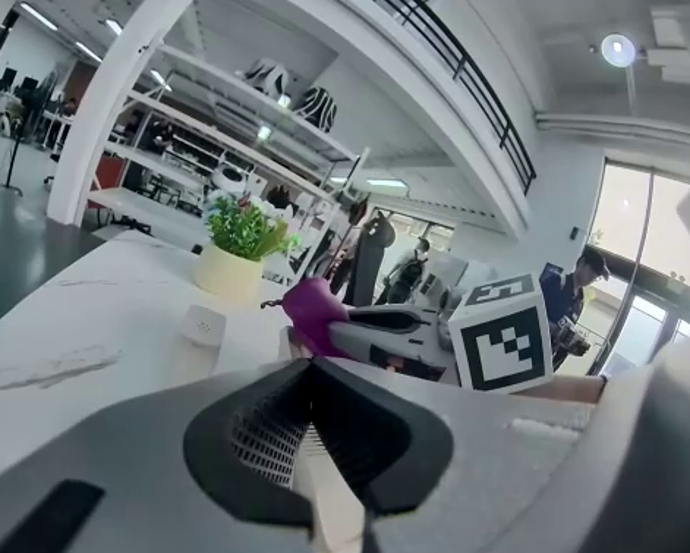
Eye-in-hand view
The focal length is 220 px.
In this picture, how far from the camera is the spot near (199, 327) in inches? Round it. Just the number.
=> 8
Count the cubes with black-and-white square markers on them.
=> There is one cube with black-and-white square markers.
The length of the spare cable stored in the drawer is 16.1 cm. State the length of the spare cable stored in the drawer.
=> The spare cable is 16.1 cm long.
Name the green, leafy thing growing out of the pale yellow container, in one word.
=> Plant
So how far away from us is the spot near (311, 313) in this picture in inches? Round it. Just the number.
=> 10
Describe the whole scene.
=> A gripper with dark jaws is seen up close beside a white tabletop in a large, bright indoor space. A leafy plant, a purple object and a marker cube are near it. White shelving, an upper level with a dark railing, large windows and several people are in the background.
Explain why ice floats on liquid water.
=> Ice floats because it is less dense than liquid water.
